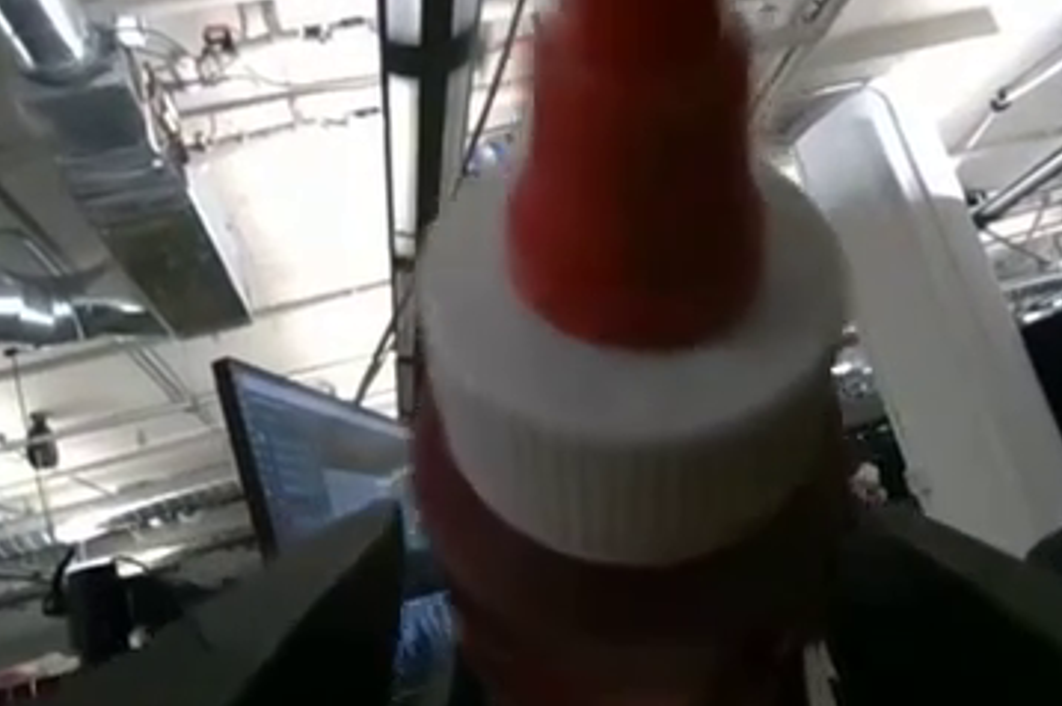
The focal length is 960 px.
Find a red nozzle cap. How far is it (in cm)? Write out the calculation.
Pixel: (636, 226)
Edge pixels: (536, 98), (746, 81)
Apparent size = sqrt((746 - 536)^2 + (98 - 81)^2) = 211 px
Physical size: about 1.1 cm
Distance from the camera = focal length * physical size / apparent size = 960 * 1.1 / 211 = 5.0 cm
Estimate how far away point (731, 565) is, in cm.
6.7
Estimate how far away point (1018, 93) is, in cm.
404.5
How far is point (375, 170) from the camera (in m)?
3.49
